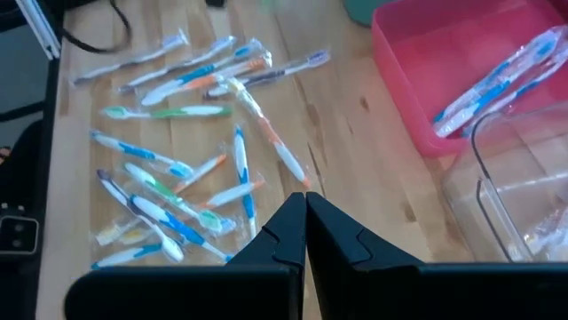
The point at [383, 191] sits 32.4 cm from the camera.
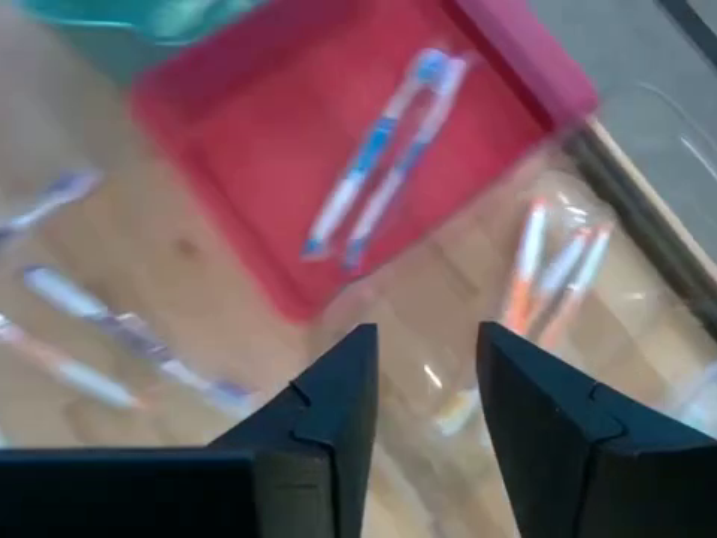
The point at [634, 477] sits 5.1 cm from the camera.
